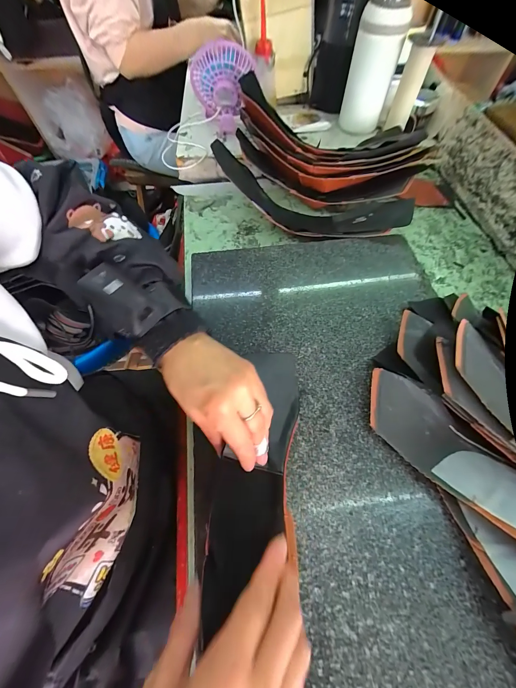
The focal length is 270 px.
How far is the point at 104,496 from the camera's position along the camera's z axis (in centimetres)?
19.3

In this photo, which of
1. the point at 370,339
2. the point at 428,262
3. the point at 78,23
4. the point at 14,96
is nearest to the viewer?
the point at 370,339

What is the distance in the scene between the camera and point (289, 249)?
1.335 feet

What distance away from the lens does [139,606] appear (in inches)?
10.83

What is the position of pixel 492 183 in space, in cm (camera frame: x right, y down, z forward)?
(39.6, -27.1, 45.0)

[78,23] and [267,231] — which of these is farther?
[78,23]

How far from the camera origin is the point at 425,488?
0.839ft

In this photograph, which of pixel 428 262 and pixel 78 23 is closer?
pixel 428 262

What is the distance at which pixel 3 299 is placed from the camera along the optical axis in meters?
0.184

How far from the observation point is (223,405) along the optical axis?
202 mm

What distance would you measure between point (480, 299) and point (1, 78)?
7.620 feet

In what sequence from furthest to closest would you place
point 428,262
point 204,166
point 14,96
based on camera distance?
point 14,96
point 204,166
point 428,262

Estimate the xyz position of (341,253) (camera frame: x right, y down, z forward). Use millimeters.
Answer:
(127, -136, 404)

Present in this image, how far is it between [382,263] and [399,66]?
0.434 metres

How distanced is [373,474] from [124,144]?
4.099 ft

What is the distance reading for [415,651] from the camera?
0.669 feet

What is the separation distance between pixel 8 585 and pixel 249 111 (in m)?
0.623

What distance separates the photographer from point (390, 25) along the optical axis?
46.7cm

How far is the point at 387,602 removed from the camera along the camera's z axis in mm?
217

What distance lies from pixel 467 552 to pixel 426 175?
0.665m

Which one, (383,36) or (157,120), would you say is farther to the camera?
(157,120)

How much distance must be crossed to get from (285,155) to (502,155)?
35.1 cm

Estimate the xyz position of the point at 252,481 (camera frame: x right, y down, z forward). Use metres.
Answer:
(-0.005, 0.130, 0.251)
